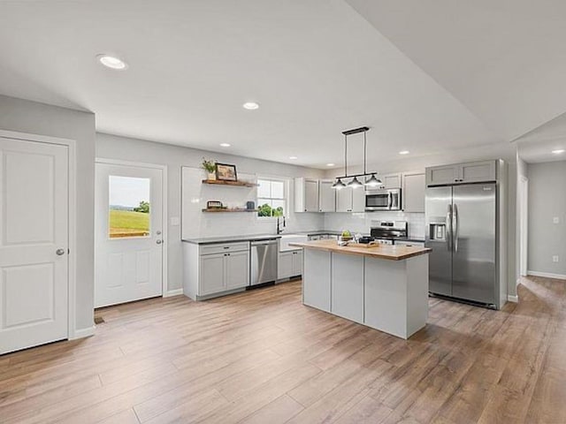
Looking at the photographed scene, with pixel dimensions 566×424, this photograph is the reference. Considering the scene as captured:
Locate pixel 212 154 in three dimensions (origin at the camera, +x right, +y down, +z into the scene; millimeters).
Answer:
(-1277, -1052, 5379)

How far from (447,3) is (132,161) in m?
4.29

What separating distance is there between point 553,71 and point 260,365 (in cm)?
322

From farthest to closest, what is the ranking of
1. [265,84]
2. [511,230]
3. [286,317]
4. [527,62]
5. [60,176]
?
[511,230] → [286,317] → [60,176] → [265,84] → [527,62]

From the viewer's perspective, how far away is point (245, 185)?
18.3 feet

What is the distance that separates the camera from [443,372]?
8.35ft

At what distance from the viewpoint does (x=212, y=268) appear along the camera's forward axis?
466 centimetres

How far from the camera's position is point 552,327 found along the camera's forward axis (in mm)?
3545

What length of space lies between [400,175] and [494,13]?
4462mm

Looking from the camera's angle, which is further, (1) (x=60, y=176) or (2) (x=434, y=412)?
(1) (x=60, y=176)

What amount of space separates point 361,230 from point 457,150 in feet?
8.30

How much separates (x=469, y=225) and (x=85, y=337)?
521 cm

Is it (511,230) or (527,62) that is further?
(511,230)

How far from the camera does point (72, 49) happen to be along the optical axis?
6.57ft

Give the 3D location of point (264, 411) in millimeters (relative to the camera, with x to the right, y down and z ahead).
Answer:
(-125, 1379, 2047)

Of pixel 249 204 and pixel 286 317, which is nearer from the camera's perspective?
pixel 286 317

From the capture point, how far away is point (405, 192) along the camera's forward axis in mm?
5656

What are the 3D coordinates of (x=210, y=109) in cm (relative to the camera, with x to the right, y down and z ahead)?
(-78, -110, 318)

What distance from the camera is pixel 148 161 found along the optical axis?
4.58 metres

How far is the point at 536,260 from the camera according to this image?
20.6 ft

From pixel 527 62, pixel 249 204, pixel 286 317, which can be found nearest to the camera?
pixel 527 62

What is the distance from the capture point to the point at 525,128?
142 inches

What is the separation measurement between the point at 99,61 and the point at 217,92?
92cm
